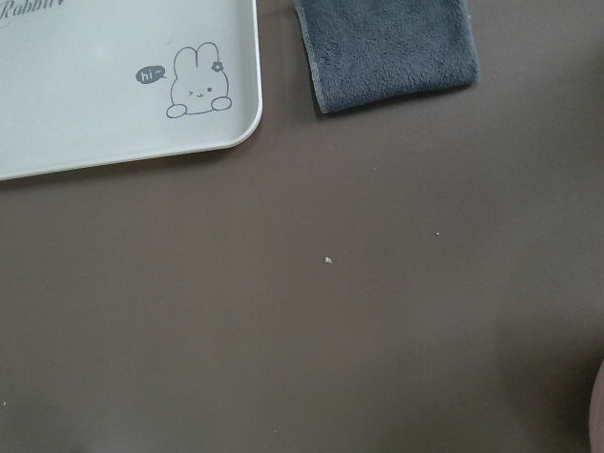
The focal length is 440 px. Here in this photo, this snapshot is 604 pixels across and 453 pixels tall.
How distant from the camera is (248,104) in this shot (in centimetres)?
36.6

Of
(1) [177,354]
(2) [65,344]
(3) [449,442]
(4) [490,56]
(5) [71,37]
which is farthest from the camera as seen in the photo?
(5) [71,37]

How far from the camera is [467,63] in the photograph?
1.057 feet

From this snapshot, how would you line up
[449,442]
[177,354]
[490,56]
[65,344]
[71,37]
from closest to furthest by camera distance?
[449,442] → [490,56] → [177,354] → [65,344] → [71,37]

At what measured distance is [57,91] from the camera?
412mm

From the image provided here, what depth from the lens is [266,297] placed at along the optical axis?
13.71 inches

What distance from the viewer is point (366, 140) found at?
344 mm

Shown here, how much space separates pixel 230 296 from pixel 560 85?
0.964ft

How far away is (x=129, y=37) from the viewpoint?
402 mm

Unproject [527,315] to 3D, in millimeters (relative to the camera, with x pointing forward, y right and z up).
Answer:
(307, 157, -62)

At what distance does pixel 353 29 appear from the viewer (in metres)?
0.346

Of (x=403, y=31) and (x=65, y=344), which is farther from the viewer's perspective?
(x=65, y=344)

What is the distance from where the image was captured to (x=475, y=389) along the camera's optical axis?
0.309m

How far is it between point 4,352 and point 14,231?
109mm

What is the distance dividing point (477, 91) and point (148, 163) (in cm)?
27.5

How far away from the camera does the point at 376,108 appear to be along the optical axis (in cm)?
34.5

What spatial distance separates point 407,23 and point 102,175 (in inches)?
11.28

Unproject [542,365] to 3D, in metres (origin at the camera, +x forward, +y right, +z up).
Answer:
(0.301, 0.164, -0.095)

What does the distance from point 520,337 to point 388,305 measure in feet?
0.301

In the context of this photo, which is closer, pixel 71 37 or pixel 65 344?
pixel 65 344

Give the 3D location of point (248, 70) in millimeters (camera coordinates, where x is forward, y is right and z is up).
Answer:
(370, -45, 131)

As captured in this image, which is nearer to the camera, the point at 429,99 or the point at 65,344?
the point at 429,99

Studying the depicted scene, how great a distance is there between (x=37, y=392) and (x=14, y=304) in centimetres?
8.1
